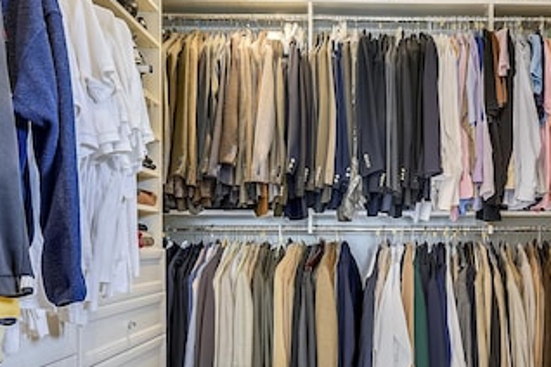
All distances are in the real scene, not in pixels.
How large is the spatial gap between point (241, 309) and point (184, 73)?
1080 millimetres

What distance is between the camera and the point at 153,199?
2492 mm

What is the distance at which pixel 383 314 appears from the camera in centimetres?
227

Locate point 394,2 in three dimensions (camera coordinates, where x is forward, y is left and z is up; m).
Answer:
(2.66, -0.58, 0.86)

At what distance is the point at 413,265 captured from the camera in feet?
7.78

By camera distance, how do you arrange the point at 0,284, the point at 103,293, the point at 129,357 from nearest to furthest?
the point at 0,284 → the point at 103,293 → the point at 129,357

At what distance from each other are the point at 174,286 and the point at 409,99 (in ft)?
4.41

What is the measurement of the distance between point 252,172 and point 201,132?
0.30 m

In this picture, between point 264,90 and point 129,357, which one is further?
point 264,90

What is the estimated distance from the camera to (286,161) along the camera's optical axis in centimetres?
241

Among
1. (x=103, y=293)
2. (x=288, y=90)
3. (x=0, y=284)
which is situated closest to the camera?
(x=0, y=284)

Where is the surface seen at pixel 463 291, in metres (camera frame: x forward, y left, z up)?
(2.29, -0.83, -0.48)

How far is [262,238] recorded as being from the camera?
2.86m

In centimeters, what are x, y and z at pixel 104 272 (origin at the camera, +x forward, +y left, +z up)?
(162, 47, -26)

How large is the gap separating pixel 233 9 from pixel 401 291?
164cm

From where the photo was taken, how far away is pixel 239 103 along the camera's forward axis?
254 cm

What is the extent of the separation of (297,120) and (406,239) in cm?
84

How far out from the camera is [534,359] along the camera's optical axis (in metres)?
2.23

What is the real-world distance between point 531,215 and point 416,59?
933mm

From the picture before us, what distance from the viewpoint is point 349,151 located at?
7.84ft

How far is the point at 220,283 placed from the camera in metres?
2.47

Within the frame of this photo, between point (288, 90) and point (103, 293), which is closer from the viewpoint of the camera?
point (103, 293)

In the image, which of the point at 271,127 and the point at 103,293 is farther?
the point at 271,127
